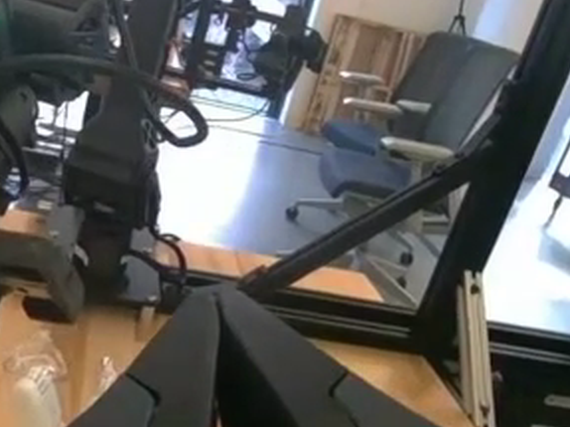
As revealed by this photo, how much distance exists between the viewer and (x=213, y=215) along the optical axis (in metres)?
3.09

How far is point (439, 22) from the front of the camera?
4.66 metres

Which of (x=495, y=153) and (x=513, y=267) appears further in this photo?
(x=513, y=267)

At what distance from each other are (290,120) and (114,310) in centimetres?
424.3

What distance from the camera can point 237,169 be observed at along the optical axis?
3.86 metres

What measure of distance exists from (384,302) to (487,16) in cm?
429.8

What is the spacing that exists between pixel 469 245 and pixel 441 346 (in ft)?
0.38

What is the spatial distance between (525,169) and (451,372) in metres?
0.22

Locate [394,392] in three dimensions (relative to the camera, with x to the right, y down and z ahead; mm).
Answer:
(100, 171, 649)

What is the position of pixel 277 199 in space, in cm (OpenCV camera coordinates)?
(-5.8, -7.6, 356.5)

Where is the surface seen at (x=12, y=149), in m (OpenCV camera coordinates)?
(-0.147, -0.034, 0.329)

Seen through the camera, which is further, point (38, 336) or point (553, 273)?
point (553, 273)

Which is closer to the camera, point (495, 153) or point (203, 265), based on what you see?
point (495, 153)

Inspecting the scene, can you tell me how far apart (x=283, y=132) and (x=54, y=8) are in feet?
14.61

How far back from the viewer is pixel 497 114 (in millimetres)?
656

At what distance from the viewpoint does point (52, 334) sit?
0.55 metres

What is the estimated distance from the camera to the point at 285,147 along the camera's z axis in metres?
4.58

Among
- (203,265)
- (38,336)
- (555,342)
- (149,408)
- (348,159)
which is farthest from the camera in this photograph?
(348,159)

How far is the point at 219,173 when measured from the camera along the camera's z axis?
3.69m

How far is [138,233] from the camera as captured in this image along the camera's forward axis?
2.174ft

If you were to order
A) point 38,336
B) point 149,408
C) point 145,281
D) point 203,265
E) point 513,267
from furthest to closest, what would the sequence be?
point 513,267 > point 203,265 > point 145,281 > point 38,336 > point 149,408

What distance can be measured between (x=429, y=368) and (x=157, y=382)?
678mm

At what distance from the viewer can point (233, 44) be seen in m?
2.32
